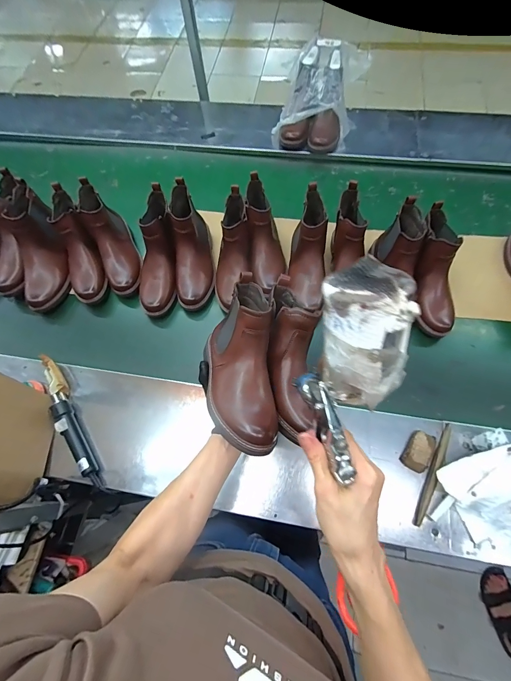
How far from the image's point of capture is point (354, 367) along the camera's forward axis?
0.295m

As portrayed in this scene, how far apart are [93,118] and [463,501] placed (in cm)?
158.4

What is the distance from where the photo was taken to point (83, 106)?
112.7 centimetres

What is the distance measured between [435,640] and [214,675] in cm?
143.1

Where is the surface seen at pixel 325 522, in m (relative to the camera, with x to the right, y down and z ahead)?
(0.063, 0.166, 0.281)

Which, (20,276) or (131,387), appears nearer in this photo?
(131,387)

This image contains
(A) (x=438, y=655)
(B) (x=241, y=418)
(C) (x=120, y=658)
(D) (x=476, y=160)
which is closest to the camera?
(C) (x=120, y=658)

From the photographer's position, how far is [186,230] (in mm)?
739

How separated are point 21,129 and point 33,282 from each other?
783 mm

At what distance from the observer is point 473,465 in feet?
1.794

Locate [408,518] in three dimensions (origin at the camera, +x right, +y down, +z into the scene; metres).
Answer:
(0.277, 0.324, 0.560)

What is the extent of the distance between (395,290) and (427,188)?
886 mm

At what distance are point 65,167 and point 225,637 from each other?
1.286 m

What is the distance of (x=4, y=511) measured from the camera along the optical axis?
0.496 metres

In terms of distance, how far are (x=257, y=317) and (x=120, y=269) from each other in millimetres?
522

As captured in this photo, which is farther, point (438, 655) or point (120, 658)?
point (438, 655)

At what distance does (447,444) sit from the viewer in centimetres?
59.3

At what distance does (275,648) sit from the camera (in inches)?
9.27

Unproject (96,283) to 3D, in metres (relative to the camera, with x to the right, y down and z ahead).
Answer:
(-0.403, -0.145, 0.778)

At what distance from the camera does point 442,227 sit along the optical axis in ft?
2.237

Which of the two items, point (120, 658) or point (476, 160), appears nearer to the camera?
point (120, 658)

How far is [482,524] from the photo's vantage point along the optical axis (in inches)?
21.22

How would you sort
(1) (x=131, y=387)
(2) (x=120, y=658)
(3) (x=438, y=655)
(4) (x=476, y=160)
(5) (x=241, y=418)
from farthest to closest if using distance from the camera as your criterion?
(3) (x=438, y=655) > (4) (x=476, y=160) > (1) (x=131, y=387) > (5) (x=241, y=418) > (2) (x=120, y=658)
